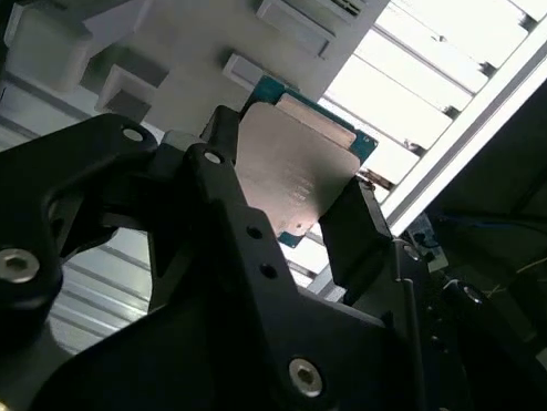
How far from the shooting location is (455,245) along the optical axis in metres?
1.395

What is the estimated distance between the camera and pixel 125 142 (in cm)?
9.8

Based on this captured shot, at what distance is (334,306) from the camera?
0.090 meters

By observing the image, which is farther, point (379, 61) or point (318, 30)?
point (379, 61)

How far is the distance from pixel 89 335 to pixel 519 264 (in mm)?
1390

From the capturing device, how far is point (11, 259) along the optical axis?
61 mm

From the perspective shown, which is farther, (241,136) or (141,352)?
(241,136)

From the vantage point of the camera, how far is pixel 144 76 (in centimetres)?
29.4

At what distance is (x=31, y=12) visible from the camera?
0.175 meters

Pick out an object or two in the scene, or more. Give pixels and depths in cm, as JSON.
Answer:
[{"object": "cpu", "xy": [296, 164], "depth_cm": 14.4}]

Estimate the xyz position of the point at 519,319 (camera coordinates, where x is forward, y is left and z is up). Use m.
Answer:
(1.579, -0.868, -0.401)

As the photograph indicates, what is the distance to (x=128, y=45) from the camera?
12.27 inches

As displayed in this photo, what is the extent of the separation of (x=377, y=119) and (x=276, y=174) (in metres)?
0.227

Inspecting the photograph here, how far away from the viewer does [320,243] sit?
0.416m

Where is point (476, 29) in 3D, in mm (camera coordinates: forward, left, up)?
(313, -147, 128)

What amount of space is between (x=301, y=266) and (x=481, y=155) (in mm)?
987

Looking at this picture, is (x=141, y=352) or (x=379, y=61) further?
(x=379, y=61)

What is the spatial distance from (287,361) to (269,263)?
21 mm
